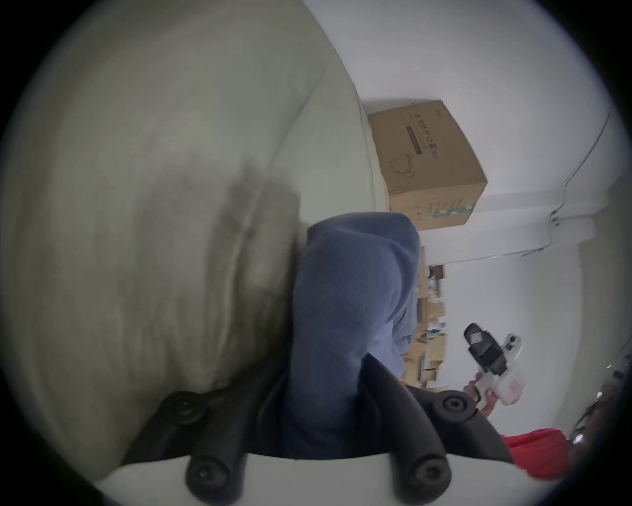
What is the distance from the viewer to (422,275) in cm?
167.7

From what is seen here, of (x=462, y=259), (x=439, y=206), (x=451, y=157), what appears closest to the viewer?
(x=451, y=157)

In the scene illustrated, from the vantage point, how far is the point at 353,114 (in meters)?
0.367

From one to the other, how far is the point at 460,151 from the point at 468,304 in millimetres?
2802

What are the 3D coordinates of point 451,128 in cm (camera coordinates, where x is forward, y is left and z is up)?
(65.3, -69.6, 64.3)

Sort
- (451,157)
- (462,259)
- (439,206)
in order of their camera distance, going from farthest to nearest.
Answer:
(462,259) → (439,206) → (451,157)

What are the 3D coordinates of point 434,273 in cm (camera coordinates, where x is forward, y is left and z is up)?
(269.7, -195.4, -32.8)

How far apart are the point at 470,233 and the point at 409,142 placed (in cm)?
261.8

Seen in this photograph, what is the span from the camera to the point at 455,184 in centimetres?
62.2

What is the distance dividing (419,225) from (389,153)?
0.490 metres

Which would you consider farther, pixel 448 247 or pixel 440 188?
pixel 448 247

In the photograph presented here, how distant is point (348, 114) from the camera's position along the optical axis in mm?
319

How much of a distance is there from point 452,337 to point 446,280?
0.973 metres

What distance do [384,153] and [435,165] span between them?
0.849 ft

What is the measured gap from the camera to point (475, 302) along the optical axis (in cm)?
226.3

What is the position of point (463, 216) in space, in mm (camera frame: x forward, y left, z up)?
(877, -875, 221)

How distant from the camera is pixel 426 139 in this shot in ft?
2.353

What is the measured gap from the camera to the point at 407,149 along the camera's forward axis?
29.75 inches

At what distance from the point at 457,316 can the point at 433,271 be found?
87.8 centimetres

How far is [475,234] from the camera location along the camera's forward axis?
2331 mm

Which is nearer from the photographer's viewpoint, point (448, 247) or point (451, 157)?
point (451, 157)

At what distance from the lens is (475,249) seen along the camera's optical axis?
7.530 ft
